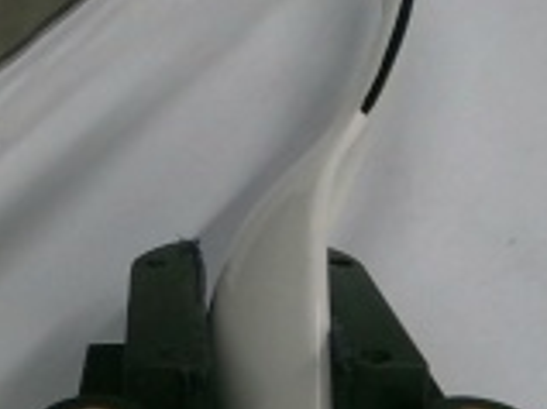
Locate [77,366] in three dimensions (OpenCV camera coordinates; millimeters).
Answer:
(-33, 27, 121)

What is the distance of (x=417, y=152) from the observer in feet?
0.50

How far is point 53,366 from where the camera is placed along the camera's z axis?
0.396 ft

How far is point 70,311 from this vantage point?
4.96 inches

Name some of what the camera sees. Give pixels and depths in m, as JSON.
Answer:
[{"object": "white spoon", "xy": [297, 362], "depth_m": 0.076}]

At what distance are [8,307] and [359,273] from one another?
0.07 meters

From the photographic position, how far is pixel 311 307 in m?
0.08

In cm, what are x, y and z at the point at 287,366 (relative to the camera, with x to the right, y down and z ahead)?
(0.1, 1.7, 7.7)

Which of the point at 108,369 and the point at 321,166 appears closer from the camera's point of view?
the point at 108,369

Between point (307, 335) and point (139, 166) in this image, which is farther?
point (139, 166)

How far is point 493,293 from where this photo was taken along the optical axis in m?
0.14

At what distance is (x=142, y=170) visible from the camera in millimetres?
142

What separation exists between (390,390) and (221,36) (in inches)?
4.13

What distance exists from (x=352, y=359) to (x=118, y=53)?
10.3 centimetres

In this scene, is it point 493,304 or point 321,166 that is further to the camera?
point 493,304

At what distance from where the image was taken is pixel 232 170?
14.4 cm

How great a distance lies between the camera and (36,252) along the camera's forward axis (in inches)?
5.14

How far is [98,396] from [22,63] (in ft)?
0.33
